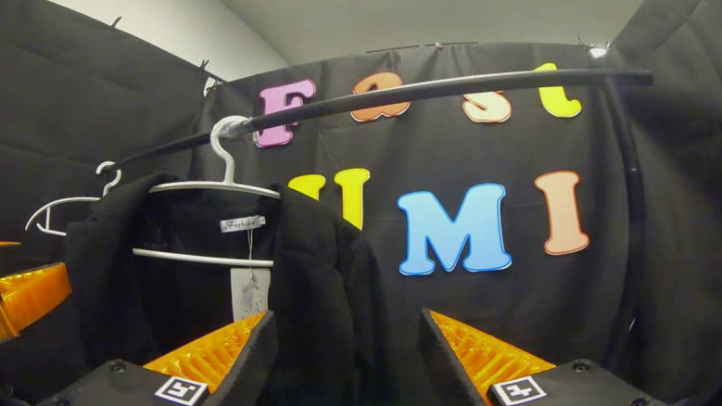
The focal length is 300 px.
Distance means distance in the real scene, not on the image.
**Please compute the straight-line distance between pixel (441, 285) and pixel (182, 73).**
approx 155.3 centimetres

**What is the direct line distance between pixel (209, 386) and pixel (541, 322)?**
Somewhere around 97.5 centimetres.

**Pixel (541, 322) vs pixel (209, 386): is the first one nearer the camera?**
No.

**Pixel (525, 36) — depth?**
I'd estimate 209.5 centimetres.

